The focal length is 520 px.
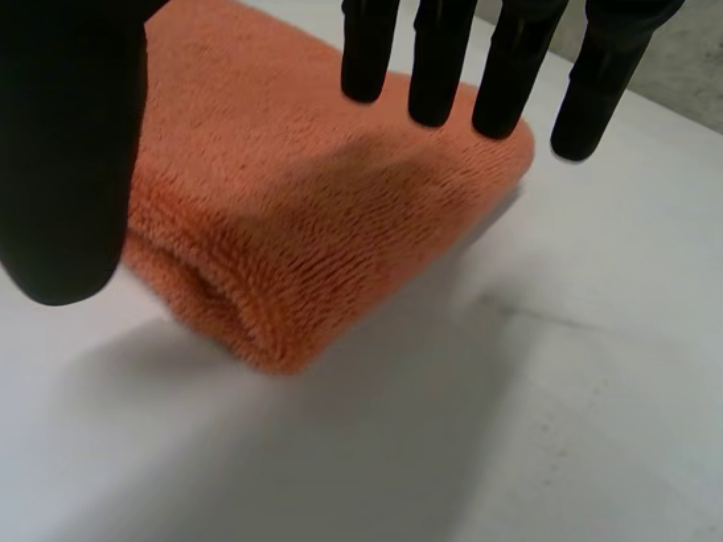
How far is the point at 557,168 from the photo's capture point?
1.050 feet

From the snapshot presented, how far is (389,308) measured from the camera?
0.19 metres

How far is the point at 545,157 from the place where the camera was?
1.075 feet

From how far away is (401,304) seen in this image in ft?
0.65

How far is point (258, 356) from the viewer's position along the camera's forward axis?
0.516 ft

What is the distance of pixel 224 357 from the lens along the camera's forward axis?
0.535 ft

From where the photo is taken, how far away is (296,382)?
0.16 m

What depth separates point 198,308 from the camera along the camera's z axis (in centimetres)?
16.3
